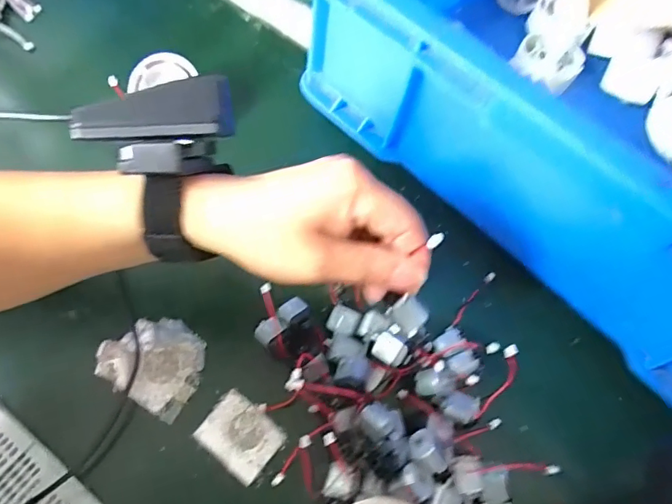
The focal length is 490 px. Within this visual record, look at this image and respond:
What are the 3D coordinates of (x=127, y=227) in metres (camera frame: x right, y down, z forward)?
(-0.104, -0.012, 0.238)

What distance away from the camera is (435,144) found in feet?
1.102

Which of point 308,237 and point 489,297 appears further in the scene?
point 489,297

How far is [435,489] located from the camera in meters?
0.273

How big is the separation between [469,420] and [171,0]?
1.484 feet

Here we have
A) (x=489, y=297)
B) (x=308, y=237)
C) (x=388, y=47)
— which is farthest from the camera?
(x=489, y=297)

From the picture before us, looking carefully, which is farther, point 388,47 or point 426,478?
point 388,47

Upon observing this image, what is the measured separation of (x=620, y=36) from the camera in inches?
16.93

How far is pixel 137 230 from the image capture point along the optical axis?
0.782 feet

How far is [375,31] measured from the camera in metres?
0.301

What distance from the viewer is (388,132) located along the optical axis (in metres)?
0.361

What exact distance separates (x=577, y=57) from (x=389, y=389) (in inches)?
13.24

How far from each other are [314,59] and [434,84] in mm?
113

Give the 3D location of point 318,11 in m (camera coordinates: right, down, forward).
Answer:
(-0.012, -0.160, 0.324)

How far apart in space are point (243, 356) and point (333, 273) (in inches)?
7.54

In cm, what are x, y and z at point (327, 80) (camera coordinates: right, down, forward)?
(-0.7, -13.1, 37.1)

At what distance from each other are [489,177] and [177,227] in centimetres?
19.8

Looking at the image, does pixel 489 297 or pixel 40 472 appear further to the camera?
pixel 489 297

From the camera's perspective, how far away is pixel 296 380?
0.861ft

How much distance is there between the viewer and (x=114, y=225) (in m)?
0.238

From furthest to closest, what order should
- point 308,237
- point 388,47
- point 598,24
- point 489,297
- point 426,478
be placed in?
point 598,24 > point 489,297 > point 388,47 > point 426,478 > point 308,237

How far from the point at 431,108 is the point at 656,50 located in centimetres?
25.7

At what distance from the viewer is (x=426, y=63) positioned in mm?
288
